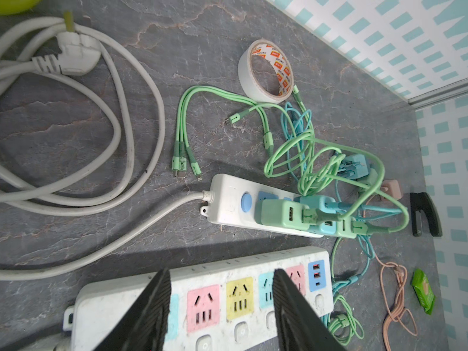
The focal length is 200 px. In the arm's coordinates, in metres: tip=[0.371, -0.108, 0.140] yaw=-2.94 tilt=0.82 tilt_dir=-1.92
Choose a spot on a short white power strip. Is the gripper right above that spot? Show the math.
Short white power strip: pixel (221, 316)
Where the gripper would land: (159, 246)
Offset right in the image ≈ 0.056 m
Offset up in the image ≈ -0.061 m
Image right, in the arm's axes = (cos(yaw), sin(yaw)) = (cos(-2.94), sin(-2.94)) = (-0.980, -0.200)
Image up, in the arm's axes = (-sin(yaw), cos(yaw)) = (0.200, -0.980)
Move = offset right · image right + offset up · image up = 0.056 · (-0.980, -0.200) + (-0.061) · (0.200, -0.980) = (-0.067, 0.049) m
Target = tip + move = (0.371, -0.108) + (-0.067, 0.049) = (0.304, -0.059) m
Length of the move = √((-0.067)² + 0.049²) = 0.083 m
Lined up (within 0.02 m)? 0.083 ≥ 0.02, so no
